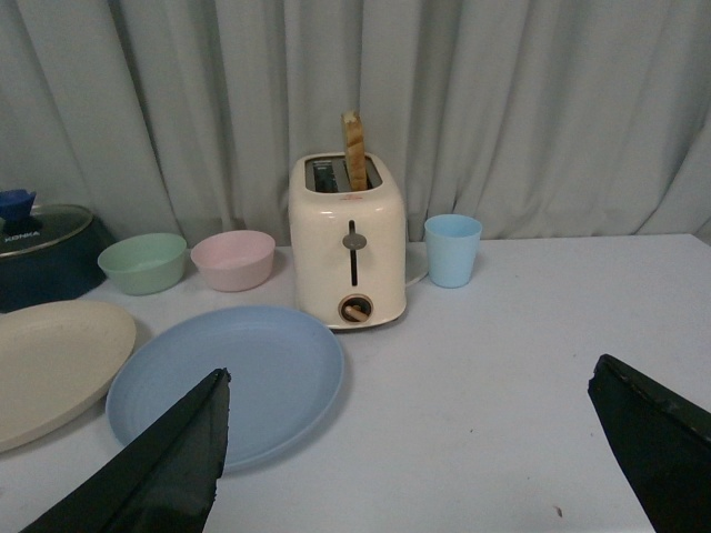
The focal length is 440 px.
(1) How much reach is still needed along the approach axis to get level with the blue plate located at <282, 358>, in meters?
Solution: Around 0.301 meters
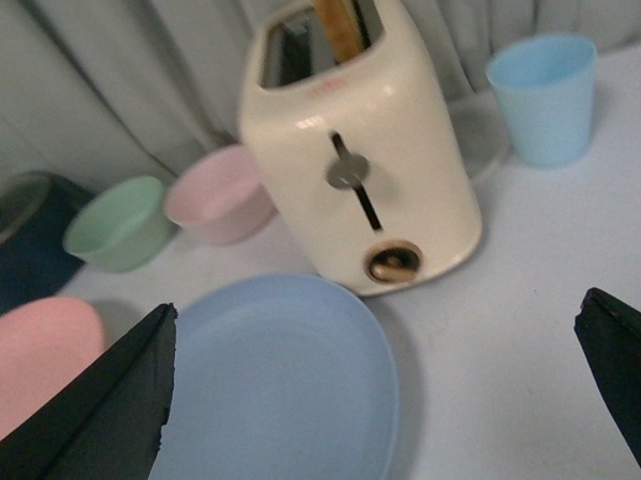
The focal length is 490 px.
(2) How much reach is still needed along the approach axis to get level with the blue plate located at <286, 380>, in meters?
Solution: Around 0.154 meters
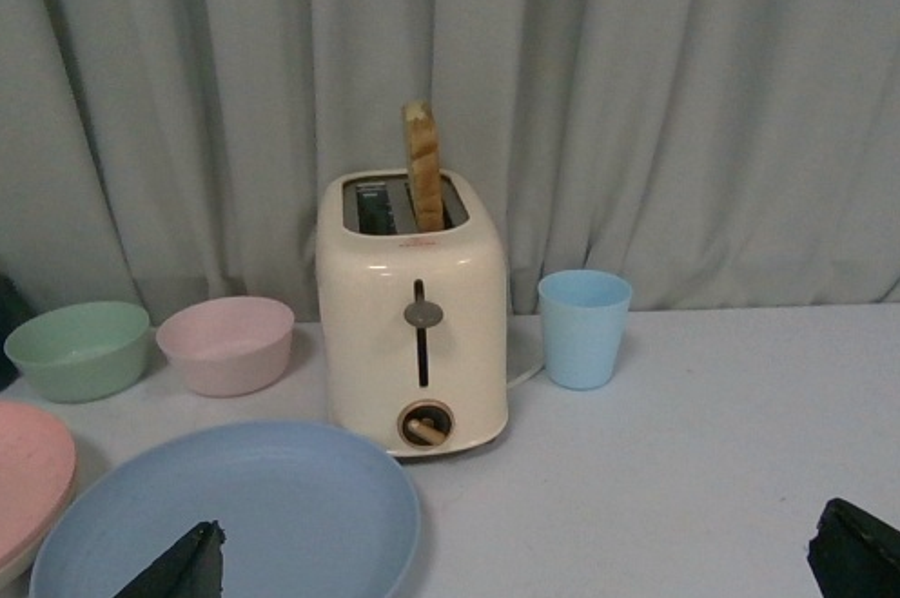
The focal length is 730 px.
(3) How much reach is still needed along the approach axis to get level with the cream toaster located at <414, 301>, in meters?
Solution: Around 0.347 meters
